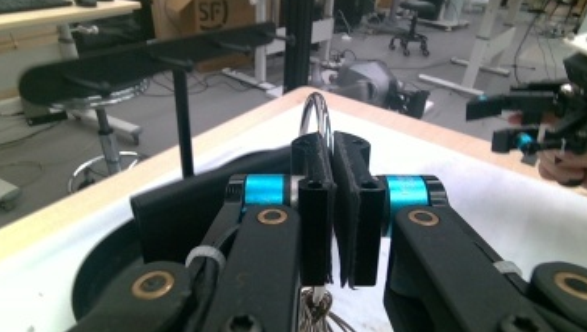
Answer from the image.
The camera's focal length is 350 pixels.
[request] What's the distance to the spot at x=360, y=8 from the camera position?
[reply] Approximately 4.12 m
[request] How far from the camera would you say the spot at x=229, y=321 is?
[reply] Approximately 0.05 m
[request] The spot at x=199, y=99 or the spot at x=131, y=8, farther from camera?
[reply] The spot at x=199, y=99
